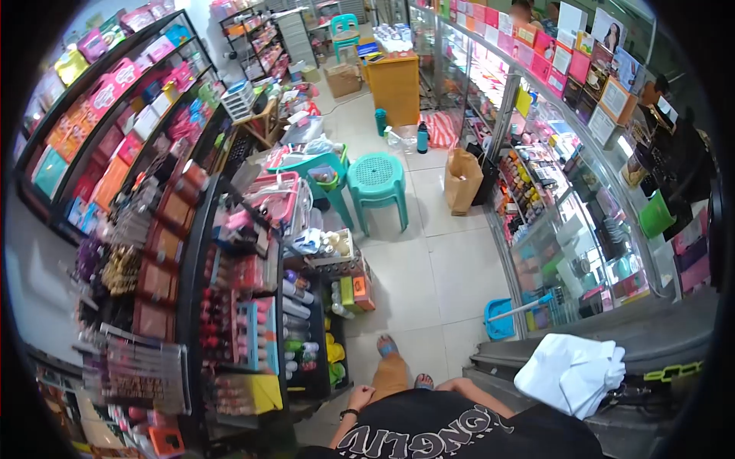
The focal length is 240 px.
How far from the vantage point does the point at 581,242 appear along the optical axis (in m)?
0.711

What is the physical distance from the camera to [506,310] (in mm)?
1182

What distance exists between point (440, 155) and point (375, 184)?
906mm

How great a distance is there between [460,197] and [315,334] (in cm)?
117.6

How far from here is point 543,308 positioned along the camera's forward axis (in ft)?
3.370

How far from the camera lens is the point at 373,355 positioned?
1.234 meters

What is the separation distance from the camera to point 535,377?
0.334m

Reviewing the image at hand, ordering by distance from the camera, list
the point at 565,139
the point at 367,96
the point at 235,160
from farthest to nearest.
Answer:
the point at 367,96
the point at 235,160
the point at 565,139

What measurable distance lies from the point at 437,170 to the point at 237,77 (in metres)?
2.247

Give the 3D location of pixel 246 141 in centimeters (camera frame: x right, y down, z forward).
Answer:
(-113.1, -85.7, 188.2)

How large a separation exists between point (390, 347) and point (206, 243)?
3.839 ft

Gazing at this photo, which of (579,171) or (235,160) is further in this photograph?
(235,160)

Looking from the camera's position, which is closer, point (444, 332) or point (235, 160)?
point (444, 332)

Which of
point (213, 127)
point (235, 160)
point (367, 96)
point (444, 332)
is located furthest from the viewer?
point (367, 96)

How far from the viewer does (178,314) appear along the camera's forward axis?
0.306 metres

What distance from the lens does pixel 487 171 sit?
132.0 centimetres

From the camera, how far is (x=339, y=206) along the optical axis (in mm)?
1479

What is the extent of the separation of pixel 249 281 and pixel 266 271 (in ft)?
0.289

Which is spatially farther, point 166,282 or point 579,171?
point 579,171

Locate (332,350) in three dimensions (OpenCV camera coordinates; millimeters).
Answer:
(-182, 610, 1105)

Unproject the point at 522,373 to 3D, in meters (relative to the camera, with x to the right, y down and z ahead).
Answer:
(0.361, 0.328, 0.384)

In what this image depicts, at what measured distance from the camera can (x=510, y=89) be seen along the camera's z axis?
2.938ft

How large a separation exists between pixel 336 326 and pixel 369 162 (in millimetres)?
977
